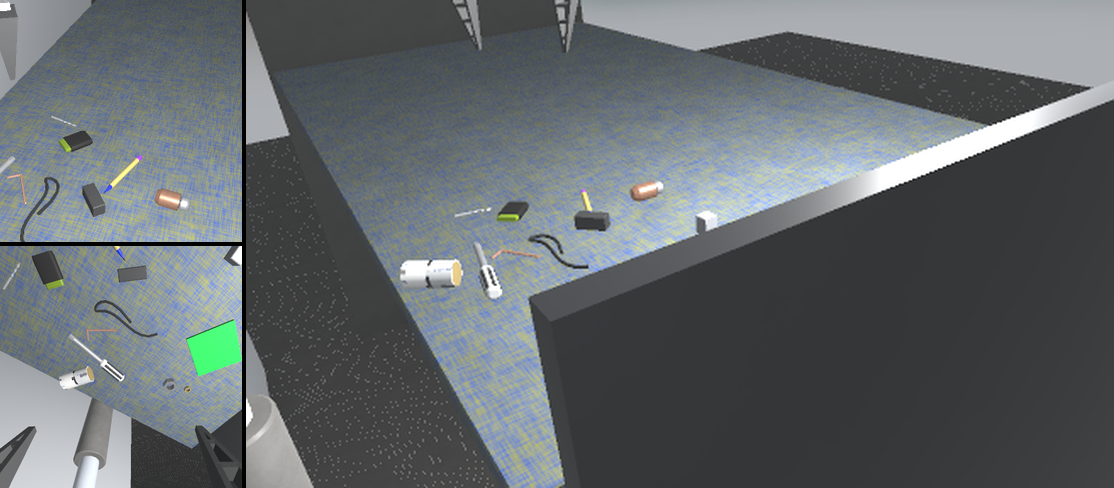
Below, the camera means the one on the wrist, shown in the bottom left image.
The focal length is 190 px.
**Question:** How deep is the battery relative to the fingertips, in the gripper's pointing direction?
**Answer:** 23 cm

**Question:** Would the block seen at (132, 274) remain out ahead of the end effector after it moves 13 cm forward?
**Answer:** yes

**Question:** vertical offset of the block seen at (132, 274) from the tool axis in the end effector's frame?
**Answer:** 9 cm up

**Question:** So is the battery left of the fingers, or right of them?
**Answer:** left

